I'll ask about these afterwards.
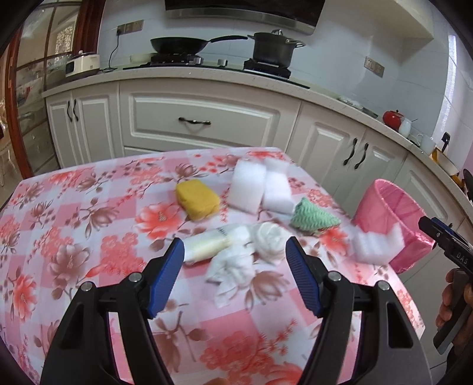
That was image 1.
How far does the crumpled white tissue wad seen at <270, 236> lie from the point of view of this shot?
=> 22.0 cm or so.
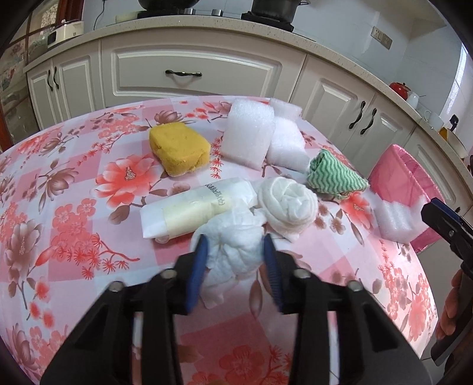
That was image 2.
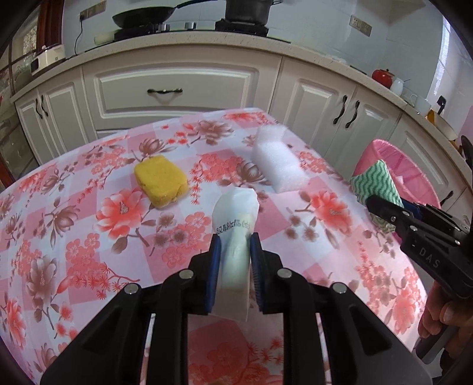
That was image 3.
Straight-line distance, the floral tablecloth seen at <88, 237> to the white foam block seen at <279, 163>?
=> About 27.4 cm apart.
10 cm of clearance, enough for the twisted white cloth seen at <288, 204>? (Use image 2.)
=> Yes
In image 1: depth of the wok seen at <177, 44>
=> Close to 60.3 cm.
